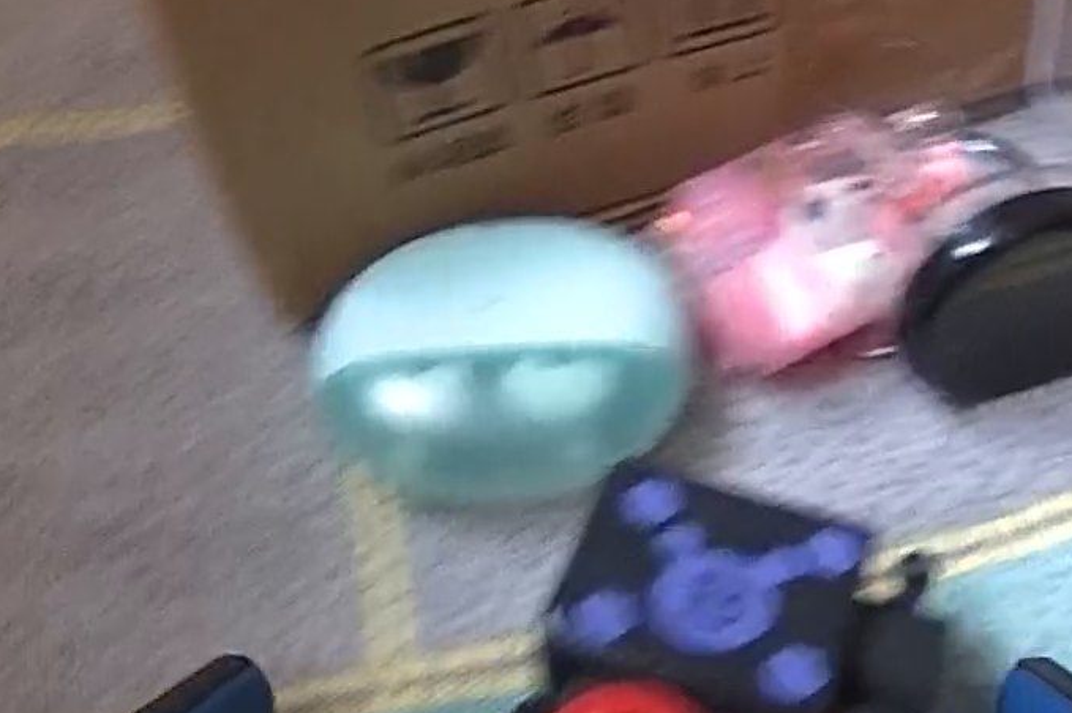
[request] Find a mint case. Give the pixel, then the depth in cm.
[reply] 494,376, 17 centimetres
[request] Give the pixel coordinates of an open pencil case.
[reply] I don't see any open pencil case in this image.
